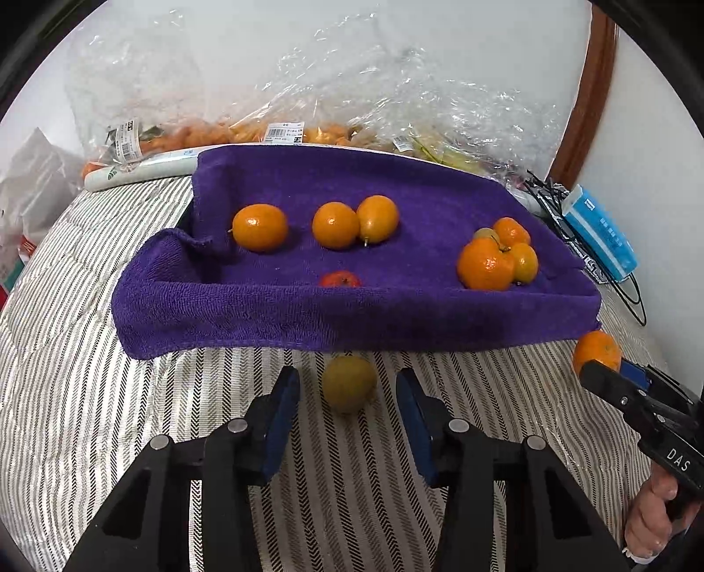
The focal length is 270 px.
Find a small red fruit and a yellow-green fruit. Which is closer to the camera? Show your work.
Small red fruit: pixel (343, 279), depth ≈ 14.0 cm
Yellow-green fruit: pixel (348, 376), depth ≈ 11.1 cm
Comparison: 11.1 < 14.0
Answer: yellow-green fruit
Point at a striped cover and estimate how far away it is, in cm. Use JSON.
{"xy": [348, 501], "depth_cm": 9.2}
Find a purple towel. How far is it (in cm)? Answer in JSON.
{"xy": [192, 288], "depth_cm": 10.4}
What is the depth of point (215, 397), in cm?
11.2
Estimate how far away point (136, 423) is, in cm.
9.2
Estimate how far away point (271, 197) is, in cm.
22.0
